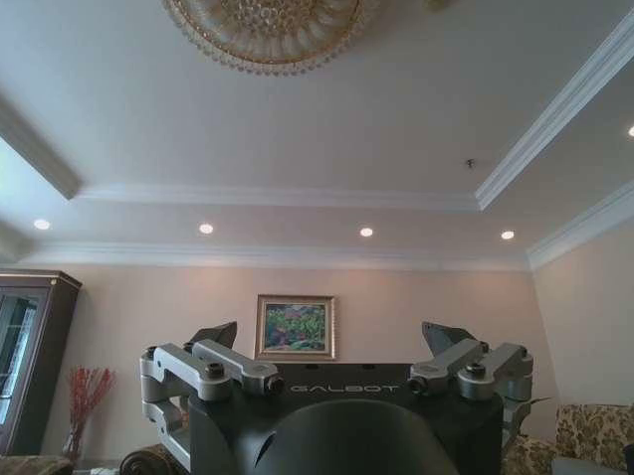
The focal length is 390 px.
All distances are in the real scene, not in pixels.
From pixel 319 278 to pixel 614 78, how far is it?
2.769m

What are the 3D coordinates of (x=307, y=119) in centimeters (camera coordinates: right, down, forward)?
(-6.2, -73.4, 242.1)

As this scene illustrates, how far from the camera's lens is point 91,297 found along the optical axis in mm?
3719

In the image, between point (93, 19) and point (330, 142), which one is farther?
point (330, 142)

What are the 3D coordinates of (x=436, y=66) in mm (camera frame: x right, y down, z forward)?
(628, -904, 2047)

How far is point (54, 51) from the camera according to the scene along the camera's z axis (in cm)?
193.6

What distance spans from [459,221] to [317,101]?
1.861 metres

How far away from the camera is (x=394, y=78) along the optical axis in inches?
83.54

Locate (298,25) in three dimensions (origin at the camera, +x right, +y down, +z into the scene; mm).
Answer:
(-82, -921, 1677)

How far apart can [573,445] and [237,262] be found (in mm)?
3036

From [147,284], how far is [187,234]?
666mm

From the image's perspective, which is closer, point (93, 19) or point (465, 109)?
point (93, 19)

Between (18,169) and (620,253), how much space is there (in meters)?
4.556

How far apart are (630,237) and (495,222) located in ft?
3.177

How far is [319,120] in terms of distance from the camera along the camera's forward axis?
243.1cm

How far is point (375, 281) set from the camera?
3.986 metres

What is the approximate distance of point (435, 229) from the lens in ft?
11.918

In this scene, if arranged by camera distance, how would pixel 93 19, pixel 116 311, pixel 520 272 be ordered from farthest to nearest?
pixel 520 272, pixel 116 311, pixel 93 19

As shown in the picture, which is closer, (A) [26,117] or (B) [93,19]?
(B) [93,19]

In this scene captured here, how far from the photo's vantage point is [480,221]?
11.430 feet

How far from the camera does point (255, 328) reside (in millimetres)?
3716

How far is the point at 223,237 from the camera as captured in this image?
381.5 cm

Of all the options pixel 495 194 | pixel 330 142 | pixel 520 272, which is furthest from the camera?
pixel 520 272
